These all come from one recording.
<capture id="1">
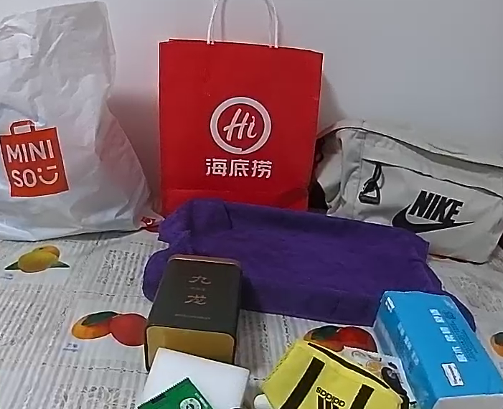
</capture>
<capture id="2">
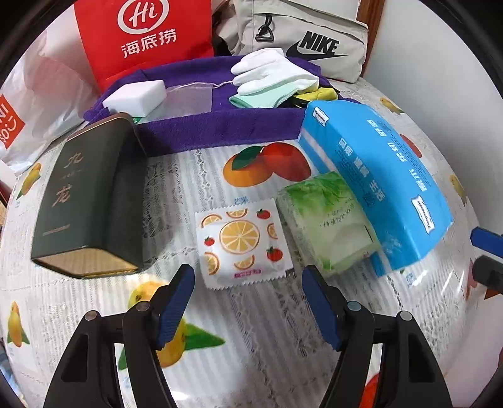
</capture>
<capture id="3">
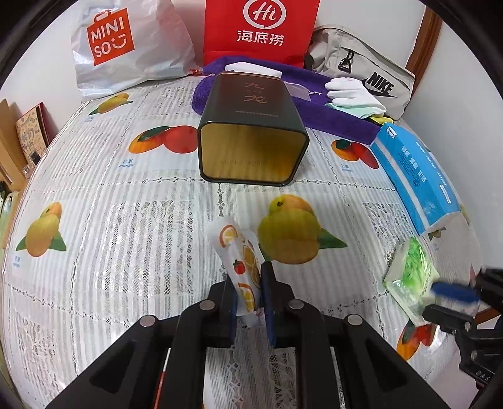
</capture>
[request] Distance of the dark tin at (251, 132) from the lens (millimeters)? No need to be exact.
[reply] 122 mm.
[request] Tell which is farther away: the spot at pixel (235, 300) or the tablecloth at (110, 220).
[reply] The tablecloth at (110, 220).
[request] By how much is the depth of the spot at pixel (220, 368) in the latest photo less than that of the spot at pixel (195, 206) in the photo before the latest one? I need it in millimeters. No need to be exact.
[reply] 60 mm.
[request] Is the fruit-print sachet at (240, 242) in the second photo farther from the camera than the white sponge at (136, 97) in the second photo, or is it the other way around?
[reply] The white sponge.
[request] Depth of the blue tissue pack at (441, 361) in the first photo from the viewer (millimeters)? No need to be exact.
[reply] 355 mm.
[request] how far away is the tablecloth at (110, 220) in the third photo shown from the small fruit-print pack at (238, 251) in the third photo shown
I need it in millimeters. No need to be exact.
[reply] 118 mm.
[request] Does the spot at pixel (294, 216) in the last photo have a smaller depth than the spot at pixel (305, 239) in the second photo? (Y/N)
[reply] N.
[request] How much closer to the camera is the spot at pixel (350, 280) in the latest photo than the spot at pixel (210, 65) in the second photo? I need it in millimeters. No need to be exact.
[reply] 117 mm.
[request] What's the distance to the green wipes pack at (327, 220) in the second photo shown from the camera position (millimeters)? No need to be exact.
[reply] 125 mm.
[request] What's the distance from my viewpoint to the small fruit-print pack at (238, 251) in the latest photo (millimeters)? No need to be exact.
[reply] 95 mm.
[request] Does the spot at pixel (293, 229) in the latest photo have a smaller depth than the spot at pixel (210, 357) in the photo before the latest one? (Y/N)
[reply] N.
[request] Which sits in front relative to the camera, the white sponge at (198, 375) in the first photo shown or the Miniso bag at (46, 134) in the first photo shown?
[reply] The white sponge.
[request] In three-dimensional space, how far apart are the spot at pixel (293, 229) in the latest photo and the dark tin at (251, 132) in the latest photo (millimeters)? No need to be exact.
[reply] 81 mm.
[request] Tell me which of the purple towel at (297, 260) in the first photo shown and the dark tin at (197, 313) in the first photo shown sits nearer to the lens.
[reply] The dark tin.
